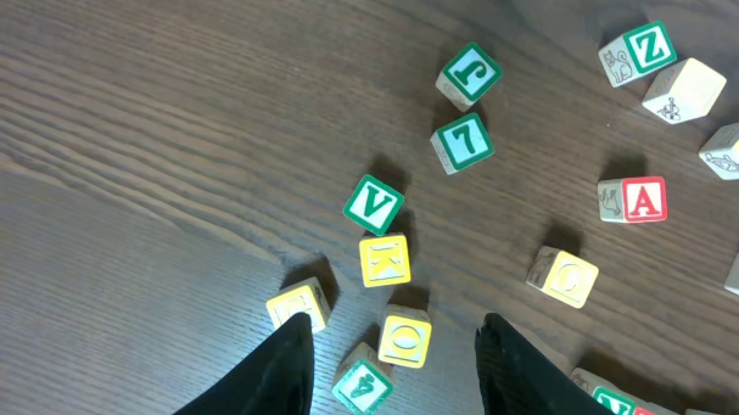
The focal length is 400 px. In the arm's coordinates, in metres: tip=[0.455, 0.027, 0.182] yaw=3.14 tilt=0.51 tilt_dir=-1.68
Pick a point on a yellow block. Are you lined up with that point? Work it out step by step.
Yellow block: at (385, 263)
Spot straight below the gripper: (376, 261)
Gap right in the picture ≈ 0.006 m
Gap up in the picture ≈ -0.001 m
Picture right, in the arm's axes = (cos(yaw), sin(yaw)) = (cos(3.14), sin(3.14)) = (-1.000, 0.002)
Picture up, in the arm's axes = (-sin(yaw), cos(yaw)) = (-0.002, -1.000)
Move = gap right × picture right + gap up × picture up = 0.006 × (-1.000, 0.002) + (-0.001) × (-0.002, -1.000) = (-0.006, 0.001) m
Target = tip + move = (0.455, 0.027) + (-0.006, 0.001) = (0.449, 0.028) m
Distance to move = √((-0.006)² + 0.001²) = 0.006 m
Lined up (within 0.02 m)? 0.006 < 0.02, so yes
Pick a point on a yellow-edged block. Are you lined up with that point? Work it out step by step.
Yellow-edged block: at (407, 329)
Spot straight below the gripper: (376, 261)
Gap right in the picture ≈ 0.021 m
Gap up in the picture ≈ -0.043 m
Picture right, in the arm's axes = (cos(yaw), sin(yaw)) = (cos(3.14), sin(3.14)) = (-1.000, 0.002)
Picture up, in the arm's axes = (-sin(yaw), cos(yaw)) = (-0.002, -1.000)
Move = gap right × picture right + gap up × picture up = 0.021 × (-1.000, 0.002) + (-0.043) × (-0.002, -1.000) = (-0.021, 0.043) m
Target = tip + move = (0.455, 0.027) + (-0.021, 0.043) = (0.434, 0.070) m
Distance to move = √((-0.021)² + 0.043²) = 0.048 m
Lined up (within 0.02 m)? 0.048 ≥ 0.02, so no
